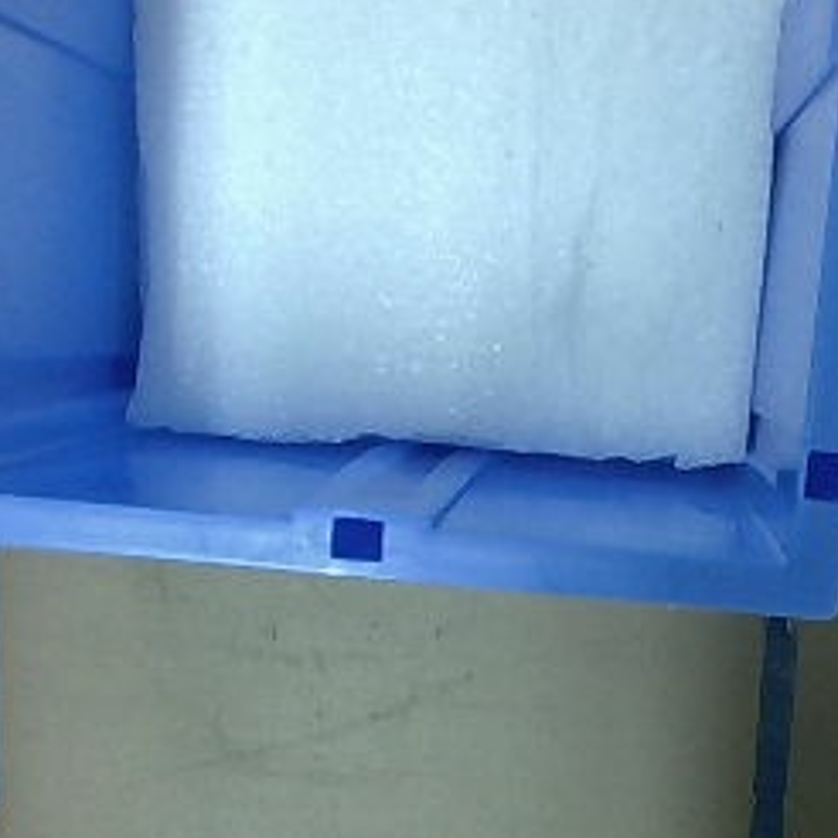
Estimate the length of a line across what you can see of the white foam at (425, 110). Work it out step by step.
Real size ≈ 16.1 cm
Opposite edges: (142, 95), (768, 130)
Size in pixels = √((768 - 142)² + (130 - 95)²) = 627 px
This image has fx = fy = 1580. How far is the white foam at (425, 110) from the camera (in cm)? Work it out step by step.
Depth = focal length × real size / size in pixels = 1580 × 16.1 / 627 = 40.6 cm
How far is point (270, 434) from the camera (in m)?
0.421
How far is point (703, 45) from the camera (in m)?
0.403
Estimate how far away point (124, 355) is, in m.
0.423
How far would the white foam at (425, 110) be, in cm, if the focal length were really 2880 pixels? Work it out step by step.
Depth = focal length × real size / size in pixels = 2880 × 16.1 / 627 = 74.0 cm
